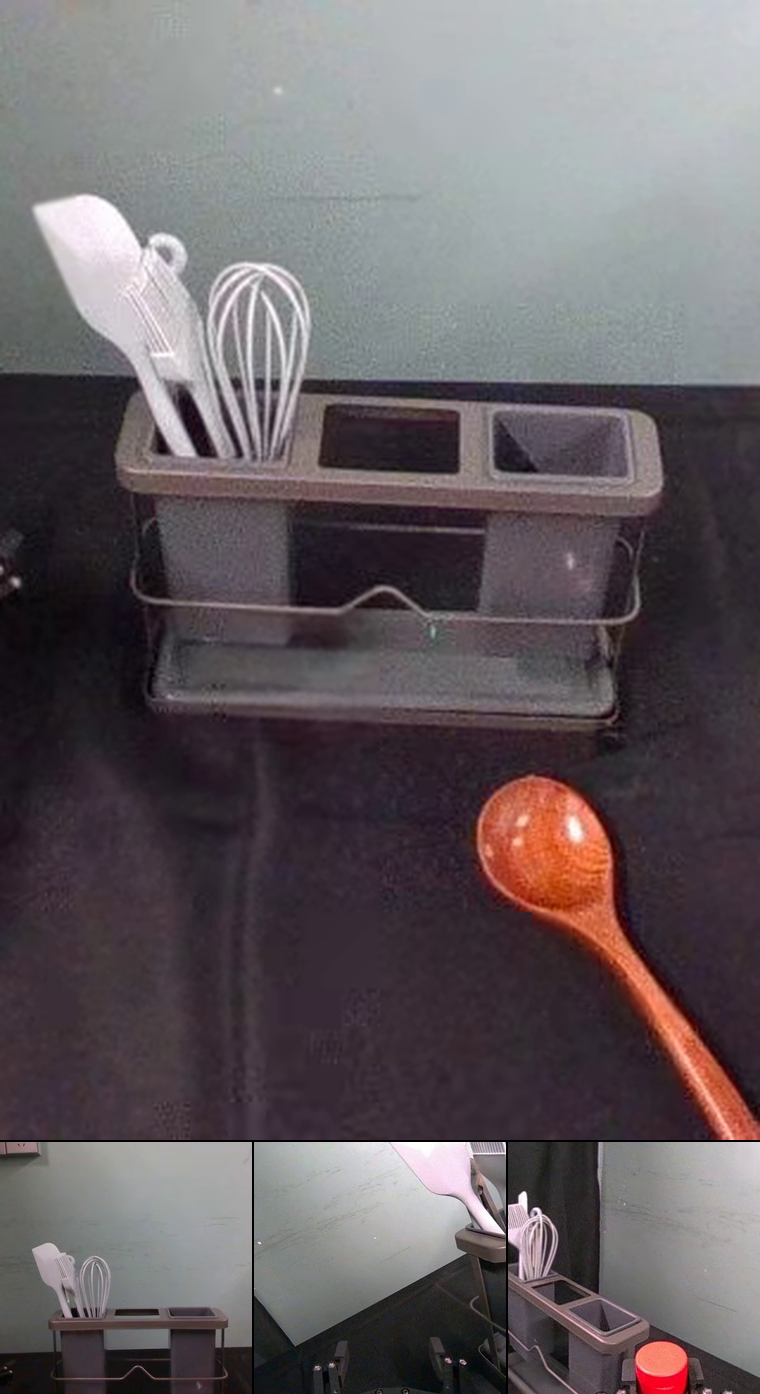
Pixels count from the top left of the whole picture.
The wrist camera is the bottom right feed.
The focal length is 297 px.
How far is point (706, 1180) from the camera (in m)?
0.78
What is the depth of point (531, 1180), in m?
0.92
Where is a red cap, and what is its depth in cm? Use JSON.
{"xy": [660, 1371], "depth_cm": 12.8}
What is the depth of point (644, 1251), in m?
0.96
